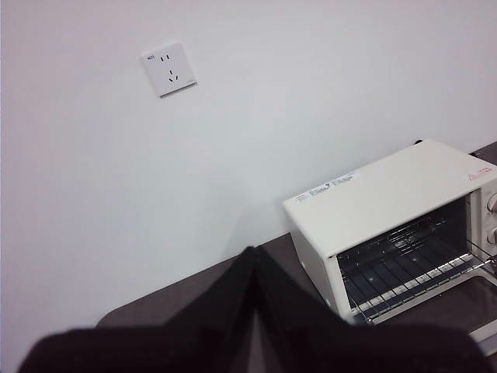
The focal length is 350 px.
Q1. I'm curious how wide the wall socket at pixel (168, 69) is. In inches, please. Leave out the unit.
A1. 3.6

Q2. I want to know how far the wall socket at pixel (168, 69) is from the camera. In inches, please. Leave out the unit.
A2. 29.2

